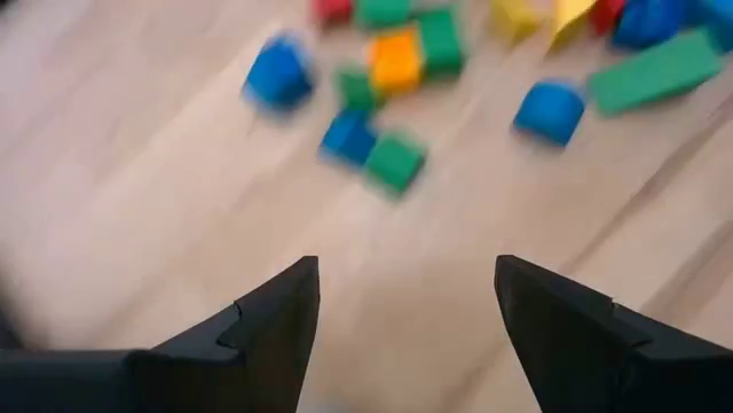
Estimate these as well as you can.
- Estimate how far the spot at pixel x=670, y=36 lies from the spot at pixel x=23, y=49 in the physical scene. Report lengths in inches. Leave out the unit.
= 19.7
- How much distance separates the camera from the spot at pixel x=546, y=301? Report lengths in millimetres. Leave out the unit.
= 78
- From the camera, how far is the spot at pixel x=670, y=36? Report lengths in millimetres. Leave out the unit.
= 233
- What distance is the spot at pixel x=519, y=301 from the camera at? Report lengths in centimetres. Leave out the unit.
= 9.0
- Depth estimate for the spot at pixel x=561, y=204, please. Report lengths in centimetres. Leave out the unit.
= 24.1
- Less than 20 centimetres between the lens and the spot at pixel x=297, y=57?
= No
